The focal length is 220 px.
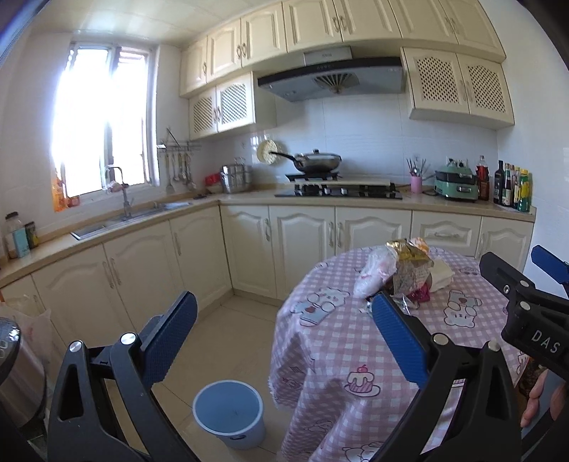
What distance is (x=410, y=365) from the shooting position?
69 millimetres

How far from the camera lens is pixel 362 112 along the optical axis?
4.556 feet

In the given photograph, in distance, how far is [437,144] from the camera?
1.193m

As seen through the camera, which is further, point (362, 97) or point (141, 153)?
point (141, 153)

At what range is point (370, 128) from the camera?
1396mm

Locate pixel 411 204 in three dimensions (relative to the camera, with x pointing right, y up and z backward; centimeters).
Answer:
(61.6, 12.9, -93.2)

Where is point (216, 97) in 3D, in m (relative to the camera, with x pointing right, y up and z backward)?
(-0.586, 1.141, -1.563)

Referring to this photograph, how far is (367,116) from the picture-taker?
1.382m

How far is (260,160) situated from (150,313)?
4.862 ft

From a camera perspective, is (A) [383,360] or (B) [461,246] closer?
(A) [383,360]

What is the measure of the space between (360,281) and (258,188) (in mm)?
1691

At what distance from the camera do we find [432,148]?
1.220 m

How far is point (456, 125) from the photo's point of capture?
1071 millimetres

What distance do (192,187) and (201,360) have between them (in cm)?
147.2

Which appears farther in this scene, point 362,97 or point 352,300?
point 362,97

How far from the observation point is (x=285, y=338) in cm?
39.8

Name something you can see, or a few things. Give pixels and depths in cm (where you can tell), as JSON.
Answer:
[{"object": "wok", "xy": [317, 162], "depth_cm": 132.2}, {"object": "sink", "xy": [135, 216]}, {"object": "light blue bucket", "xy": [230, 412], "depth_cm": 64.3}, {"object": "steel appliance", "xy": [14, 373]}]

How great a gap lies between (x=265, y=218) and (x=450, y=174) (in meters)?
1.125
